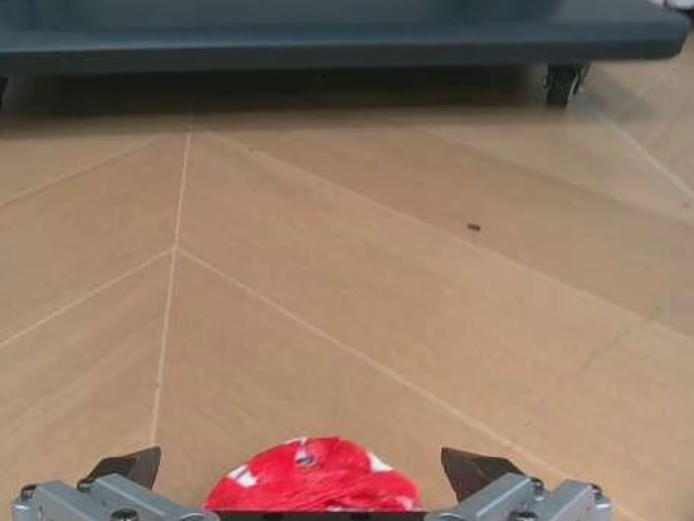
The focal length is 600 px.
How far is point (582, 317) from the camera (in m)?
0.363
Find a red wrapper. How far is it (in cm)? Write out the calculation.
Location: (311, 477)
Endpoints: (224, 475), (403, 474)
Size in the image = sqrt((403 - 224)^2 + (475 - 474)^2) = 179 px
True size: about 7.4 cm
Depth = focal length * true size / size in the image = 600 * 7.4 / 179 = 24.8 cm
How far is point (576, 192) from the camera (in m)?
0.476
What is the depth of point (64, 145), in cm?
52.4
